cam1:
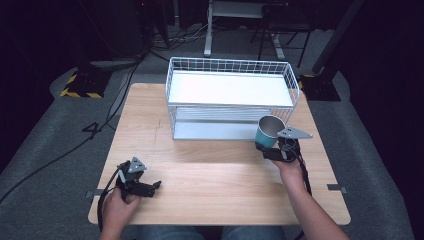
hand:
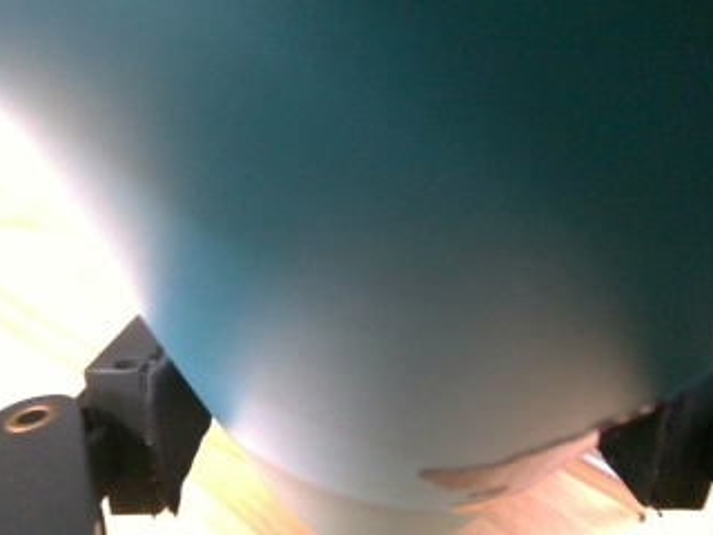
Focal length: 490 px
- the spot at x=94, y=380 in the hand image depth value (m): 0.067
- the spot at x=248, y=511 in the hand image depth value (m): 0.164
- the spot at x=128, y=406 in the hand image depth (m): 0.068
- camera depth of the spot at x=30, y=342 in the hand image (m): 0.207
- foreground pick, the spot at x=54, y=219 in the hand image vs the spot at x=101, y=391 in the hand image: spot at x=101, y=391 in the hand image
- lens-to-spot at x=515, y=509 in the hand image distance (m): 0.167
